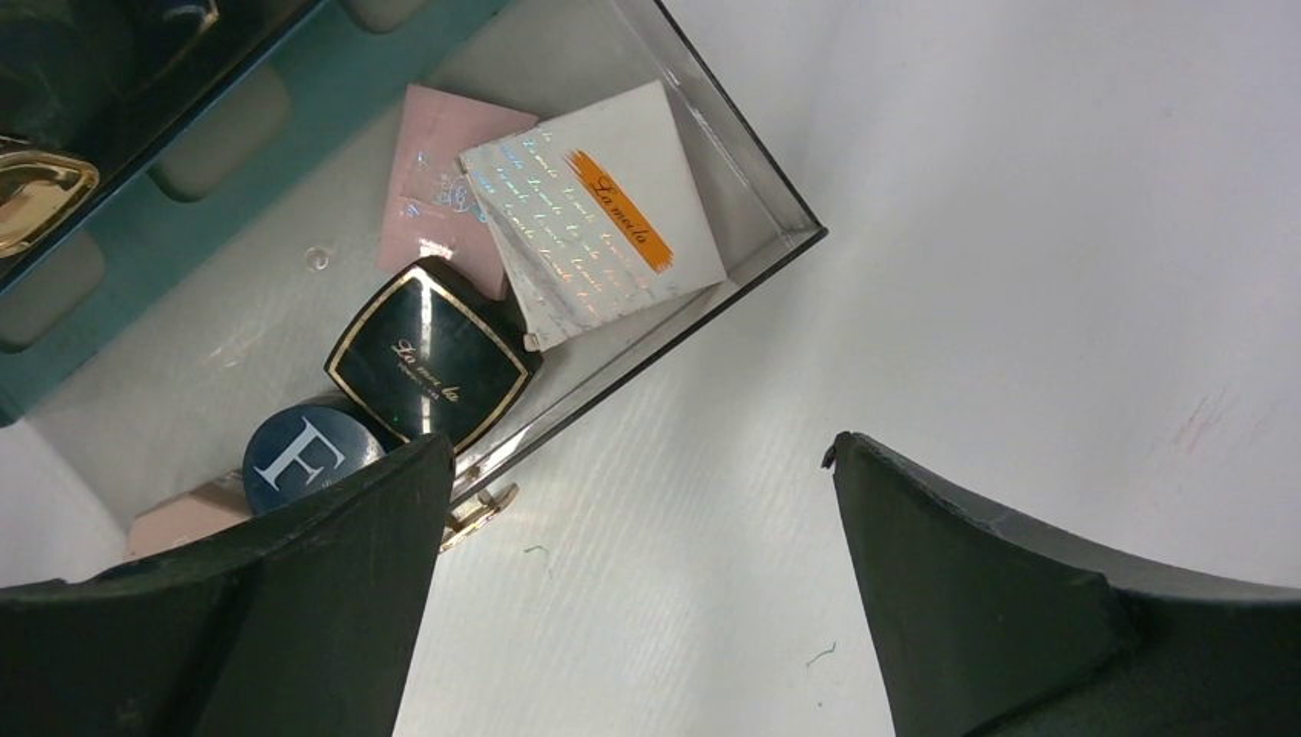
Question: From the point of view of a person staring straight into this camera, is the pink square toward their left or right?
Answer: right

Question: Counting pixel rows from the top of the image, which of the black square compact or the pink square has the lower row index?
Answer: the pink square

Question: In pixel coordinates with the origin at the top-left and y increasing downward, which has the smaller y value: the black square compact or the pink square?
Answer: the pink square

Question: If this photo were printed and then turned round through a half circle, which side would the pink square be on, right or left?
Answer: right

